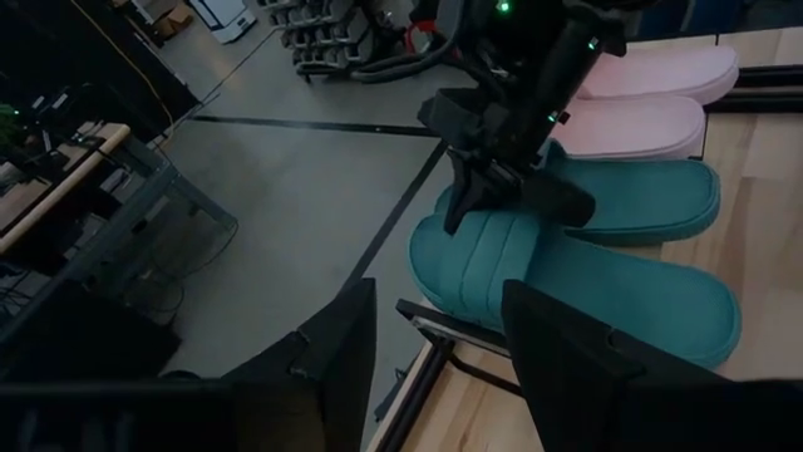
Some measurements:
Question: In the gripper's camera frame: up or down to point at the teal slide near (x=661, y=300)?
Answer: Down.

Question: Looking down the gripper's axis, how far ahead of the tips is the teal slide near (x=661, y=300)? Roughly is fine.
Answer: Around 15 centimeters.

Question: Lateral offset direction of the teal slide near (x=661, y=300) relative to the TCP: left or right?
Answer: Right.

